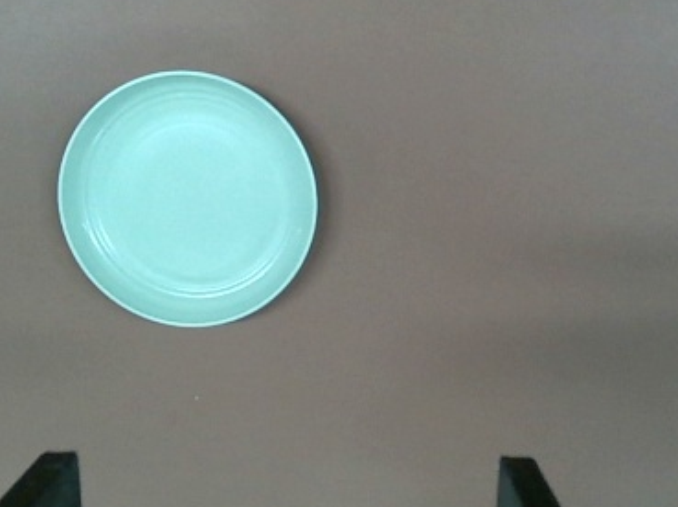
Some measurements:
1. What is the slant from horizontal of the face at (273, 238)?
21°
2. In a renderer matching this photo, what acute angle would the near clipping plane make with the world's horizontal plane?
14°
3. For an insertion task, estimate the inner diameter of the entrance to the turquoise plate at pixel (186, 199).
18.8 cm
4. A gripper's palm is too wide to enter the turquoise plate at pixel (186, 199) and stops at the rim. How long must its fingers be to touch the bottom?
2.0 cm
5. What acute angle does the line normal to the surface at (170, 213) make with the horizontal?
89°
